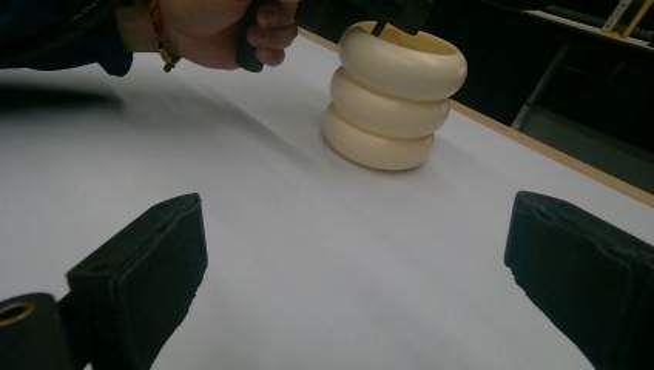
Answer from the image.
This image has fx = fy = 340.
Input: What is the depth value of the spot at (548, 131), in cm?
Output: 153.4 cm
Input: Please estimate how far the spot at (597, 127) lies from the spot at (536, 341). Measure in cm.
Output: 169.0 cm
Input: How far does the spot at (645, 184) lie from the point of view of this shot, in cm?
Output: 137.3 cm
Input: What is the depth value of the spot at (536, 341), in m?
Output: 0.184 m
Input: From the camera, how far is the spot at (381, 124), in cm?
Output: 25.6 cm
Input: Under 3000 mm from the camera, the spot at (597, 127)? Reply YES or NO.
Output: YES
